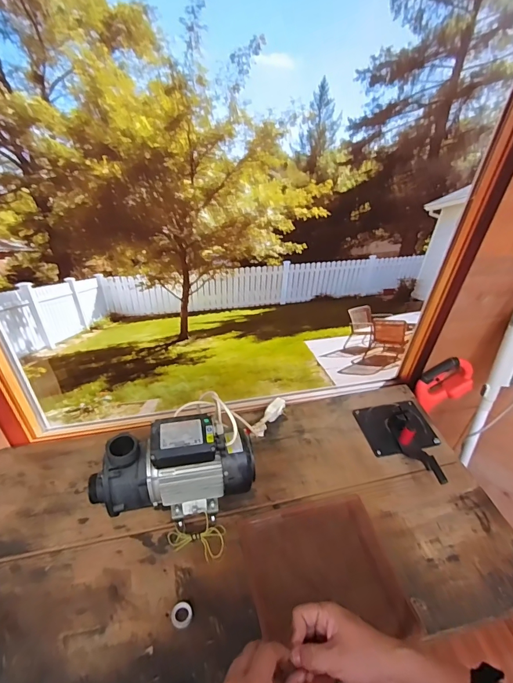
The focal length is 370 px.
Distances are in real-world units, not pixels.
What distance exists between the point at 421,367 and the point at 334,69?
846mm

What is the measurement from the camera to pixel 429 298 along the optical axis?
3.185 feet

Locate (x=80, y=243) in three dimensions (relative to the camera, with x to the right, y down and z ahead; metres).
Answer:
(-0.323, -0.180, 0.684)

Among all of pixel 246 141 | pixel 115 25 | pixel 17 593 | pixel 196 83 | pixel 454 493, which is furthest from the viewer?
pixel 454 493

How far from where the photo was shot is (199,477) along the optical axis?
0.751 meters

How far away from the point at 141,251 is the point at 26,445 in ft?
2.100

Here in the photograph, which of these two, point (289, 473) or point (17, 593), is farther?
point (289, 473)

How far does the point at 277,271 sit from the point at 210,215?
193mm

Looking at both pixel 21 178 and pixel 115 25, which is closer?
pixel 115 25

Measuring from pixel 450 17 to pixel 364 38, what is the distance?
0.143 m

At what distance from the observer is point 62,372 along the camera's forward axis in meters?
0.853

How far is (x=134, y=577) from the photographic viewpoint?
74.6cm

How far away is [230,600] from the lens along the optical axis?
72.0cm

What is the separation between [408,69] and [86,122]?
0.532m

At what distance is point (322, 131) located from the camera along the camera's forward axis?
657mm

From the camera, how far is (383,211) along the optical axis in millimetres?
782

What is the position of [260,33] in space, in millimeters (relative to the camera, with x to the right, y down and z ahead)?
(6, -455, 551)

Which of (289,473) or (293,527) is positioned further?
(289,473)

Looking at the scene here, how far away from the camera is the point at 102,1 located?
49.1 centimetres

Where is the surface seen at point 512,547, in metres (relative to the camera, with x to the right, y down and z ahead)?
(0.550, 0.443, 0.802)

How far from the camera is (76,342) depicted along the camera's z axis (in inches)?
32.08

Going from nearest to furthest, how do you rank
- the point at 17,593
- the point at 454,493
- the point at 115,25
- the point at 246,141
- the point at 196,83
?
1. the point at 115,25
2. the point at 196,83
3. the point at 246,141
4. the point at 17,593
5. the point at 454,493

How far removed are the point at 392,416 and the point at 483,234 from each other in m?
0.506
